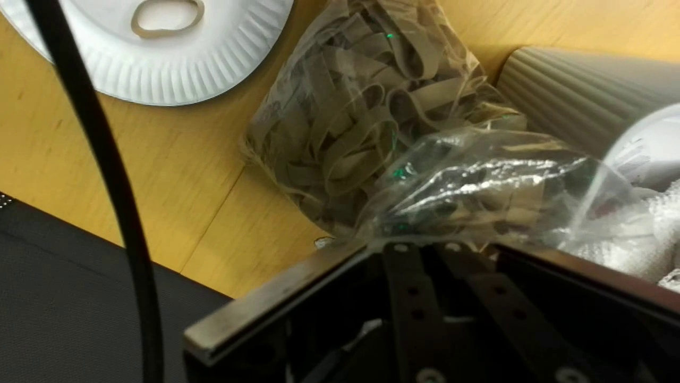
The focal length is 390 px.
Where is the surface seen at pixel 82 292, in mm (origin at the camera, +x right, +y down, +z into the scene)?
(-281, 111, 427)

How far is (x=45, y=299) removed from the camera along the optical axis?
422mm

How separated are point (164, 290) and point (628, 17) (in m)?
0.489

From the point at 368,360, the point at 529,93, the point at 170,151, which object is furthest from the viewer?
the point at 170,151

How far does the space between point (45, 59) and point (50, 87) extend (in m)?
0.024

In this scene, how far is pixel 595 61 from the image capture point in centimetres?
23.5

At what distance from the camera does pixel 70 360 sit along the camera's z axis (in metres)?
0.431

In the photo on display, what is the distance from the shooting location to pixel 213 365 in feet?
0.261

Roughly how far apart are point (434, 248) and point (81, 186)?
380 mm

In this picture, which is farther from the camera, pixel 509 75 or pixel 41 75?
pixel 41 75

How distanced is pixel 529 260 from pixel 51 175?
0.420 metres

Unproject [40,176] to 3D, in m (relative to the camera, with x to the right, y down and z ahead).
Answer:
(-0.286, -0.014, 0.373)

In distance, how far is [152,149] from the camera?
0.354 metres

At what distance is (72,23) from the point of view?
0.296m

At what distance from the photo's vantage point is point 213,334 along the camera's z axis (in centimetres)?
8.6

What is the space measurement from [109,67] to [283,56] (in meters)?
0.140

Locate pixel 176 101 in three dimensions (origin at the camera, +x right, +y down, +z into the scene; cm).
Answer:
(-13.2, -7.3, 31.6)

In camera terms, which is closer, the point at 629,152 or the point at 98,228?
the point at 629,152

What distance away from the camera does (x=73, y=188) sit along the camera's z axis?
0.379 m

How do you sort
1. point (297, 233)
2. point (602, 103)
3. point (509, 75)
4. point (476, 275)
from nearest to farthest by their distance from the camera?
point (476, 275)
point (602, 103)
point (509, 75)
point (297, 233)

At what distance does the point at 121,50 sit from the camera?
30.6 centimetres

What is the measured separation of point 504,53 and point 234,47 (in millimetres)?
203

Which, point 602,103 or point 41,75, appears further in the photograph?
point 41,75
